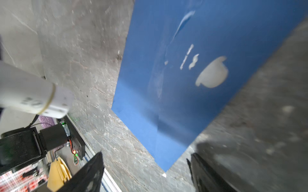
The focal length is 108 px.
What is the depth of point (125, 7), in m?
0.113
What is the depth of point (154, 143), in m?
0.126
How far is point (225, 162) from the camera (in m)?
0.085
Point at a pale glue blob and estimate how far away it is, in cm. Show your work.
Pixel: (212, 73)
Endpoints: (206, 66), (222, 82)
Size in the image = √((222 − 206)² + (82 − 66)²) = 23 px
Actual size ≈ 1.5 cm
Distance from the camera = focal length × actual size / size in the image = 108 × 1.5 / 23 = 7.0 cm
